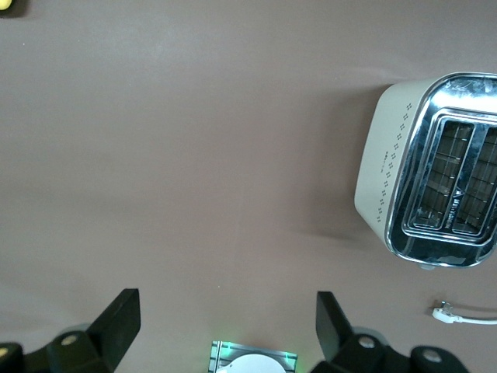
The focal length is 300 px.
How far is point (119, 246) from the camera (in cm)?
63.2
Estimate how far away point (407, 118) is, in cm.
38.5
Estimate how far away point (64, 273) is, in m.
0.658
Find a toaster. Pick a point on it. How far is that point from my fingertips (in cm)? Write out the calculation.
Where the fingertips would meet: pixel (230, 297), depth ≈ 16.4 cm
Toaster: pixel (425, 197), depth ≈ 41.4 cm
Ahead = object depth - fingertip depth = 41.4 - 16.4 = 25.0 cm
Right of the fingertips ≈ 25.3 cm
Down from the fingertips ≈ -4.6 cm
Distance = √(ahead² + right² + down²) = √(25.0² + 25.3² + (-4.6)²) = 35.9 cm
